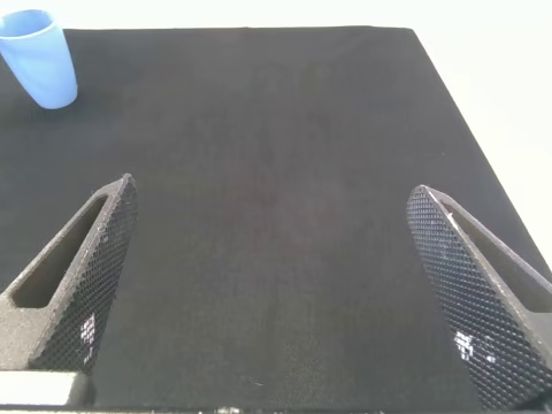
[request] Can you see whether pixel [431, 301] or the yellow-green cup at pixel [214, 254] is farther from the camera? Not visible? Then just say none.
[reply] none
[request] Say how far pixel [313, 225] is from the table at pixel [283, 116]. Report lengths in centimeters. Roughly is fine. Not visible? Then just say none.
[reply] 18 cm
